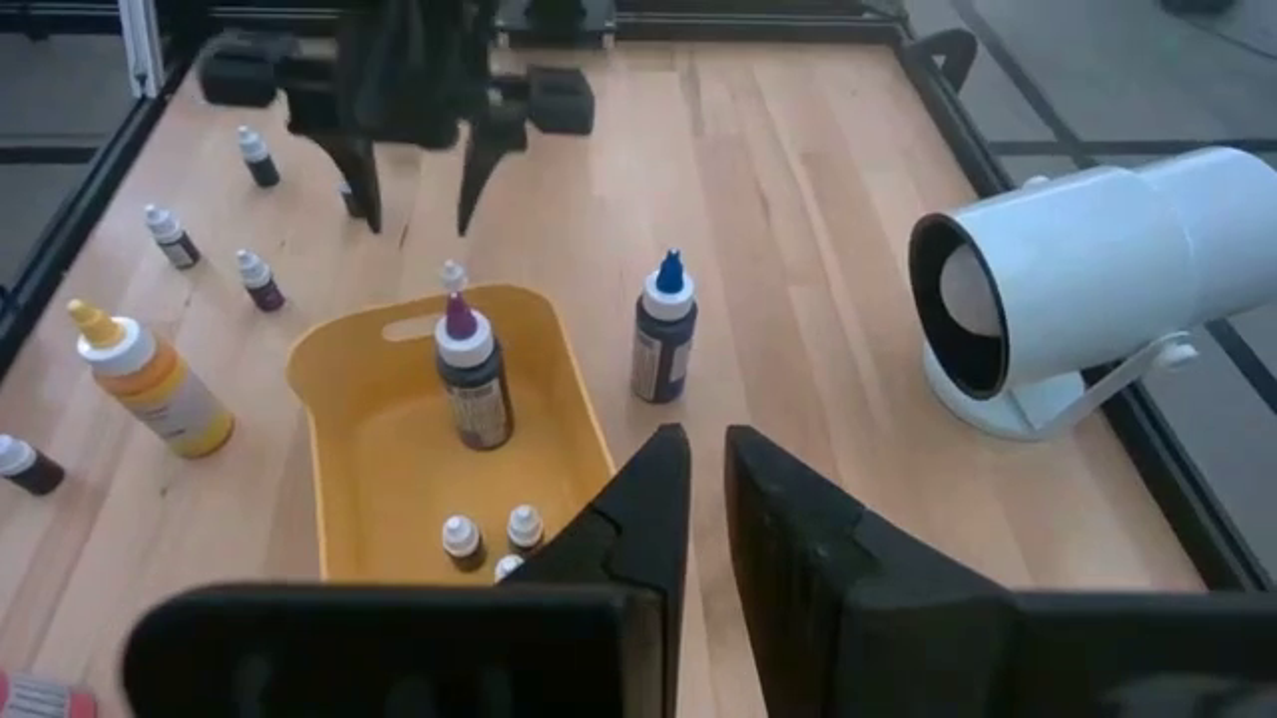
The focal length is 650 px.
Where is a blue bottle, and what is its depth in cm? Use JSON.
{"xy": [667, 302], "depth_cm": 34.8}
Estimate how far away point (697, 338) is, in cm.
45.4
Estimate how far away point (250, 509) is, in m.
0.36
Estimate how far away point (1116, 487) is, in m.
0.40
